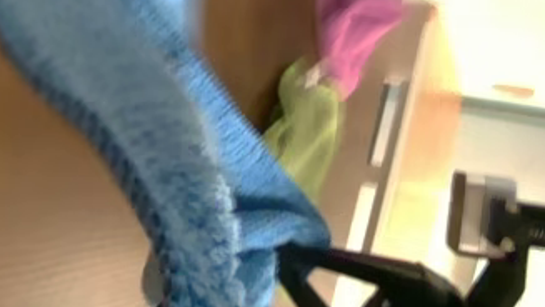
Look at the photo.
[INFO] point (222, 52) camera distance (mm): 395
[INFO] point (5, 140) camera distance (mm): 225
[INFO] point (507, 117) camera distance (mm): 2304
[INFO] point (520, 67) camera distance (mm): 1621
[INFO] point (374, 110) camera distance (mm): 952
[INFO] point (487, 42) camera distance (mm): 1471
